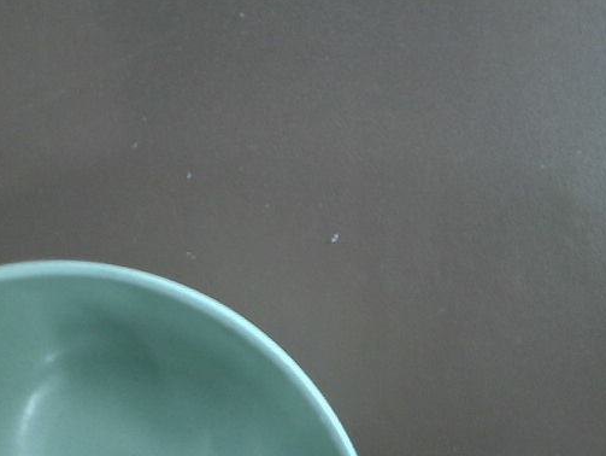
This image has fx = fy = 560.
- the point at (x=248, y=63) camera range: 16.9cm
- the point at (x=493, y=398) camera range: 17.3cm
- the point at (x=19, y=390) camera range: 16.1cm
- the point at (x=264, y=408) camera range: 16.8cm
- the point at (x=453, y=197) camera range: 17.1cm
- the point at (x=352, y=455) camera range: 17.1cm
